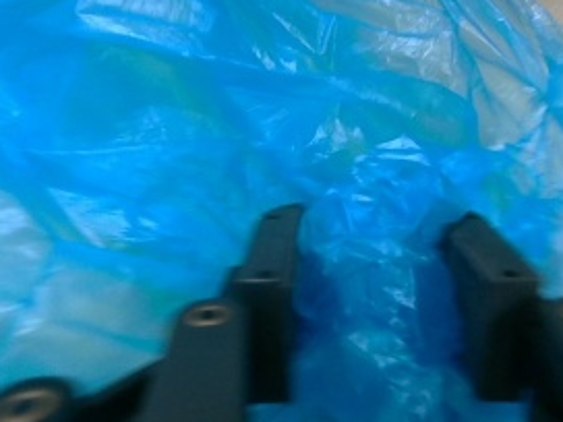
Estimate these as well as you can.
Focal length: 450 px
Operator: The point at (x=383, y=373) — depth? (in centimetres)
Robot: 8.1
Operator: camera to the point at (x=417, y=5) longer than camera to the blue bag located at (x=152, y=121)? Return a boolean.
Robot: True
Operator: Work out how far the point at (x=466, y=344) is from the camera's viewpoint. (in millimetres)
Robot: 78
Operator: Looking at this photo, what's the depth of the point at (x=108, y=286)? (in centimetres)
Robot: 9.9
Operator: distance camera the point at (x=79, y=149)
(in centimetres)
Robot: 12.6
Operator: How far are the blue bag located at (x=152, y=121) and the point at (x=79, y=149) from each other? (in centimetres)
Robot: 2.1
